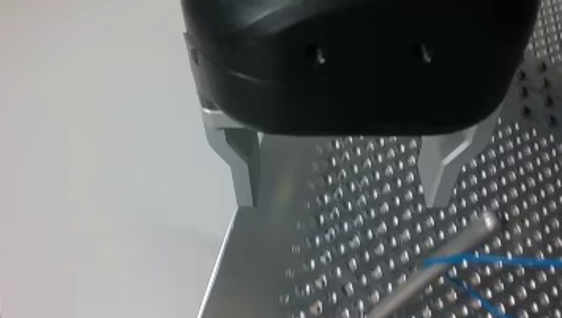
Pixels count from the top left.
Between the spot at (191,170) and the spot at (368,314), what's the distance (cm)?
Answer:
16.9 centimeters
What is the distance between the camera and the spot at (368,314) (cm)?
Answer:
31.9 centimeters
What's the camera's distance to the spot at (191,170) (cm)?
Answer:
37.5 centimeters
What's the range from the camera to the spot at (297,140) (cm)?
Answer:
41.2 centimeters
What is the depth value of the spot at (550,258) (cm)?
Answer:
39.4 centimeters
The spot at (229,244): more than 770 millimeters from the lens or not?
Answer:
no
